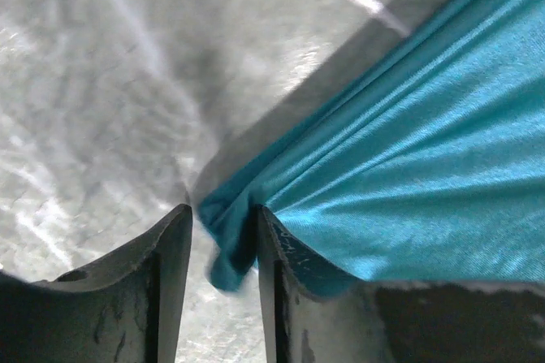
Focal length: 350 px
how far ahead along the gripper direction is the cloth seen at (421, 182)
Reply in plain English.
The remaining forward travel before the fingers are even with the cloth seen at (421, 182) is 1.4 centimetres.
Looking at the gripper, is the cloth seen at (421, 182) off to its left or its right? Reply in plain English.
To center on the cloth seen at (421, 182), the arm must translate right.
